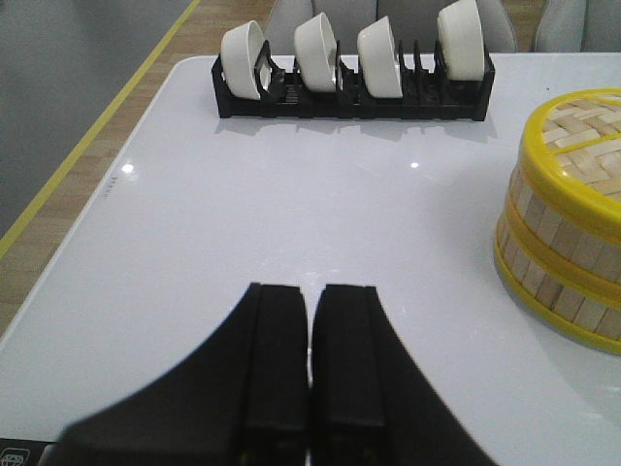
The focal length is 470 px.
The point at x=417, y=289 is at a depth of 48.1 cm.
The camera sees the point at x=8, y=195 at a depth of 174.5 cm.
Taking depth into account, the point at x=496, y=33 and the point at x=583, y=64 are 16.3 cm apart.
Between the point at x=495, y=416 and the point at x=496, y=33, the greater distance from the camera belongs to the point at x=496, y=33.
The distance of the point at x=417, y=289 from the point at x=8, y=195 is about 175.5 cm.
Taking depth into account, the point at x=464, y=113 and the point at x=570, y=409 are 44.0 cm apart.
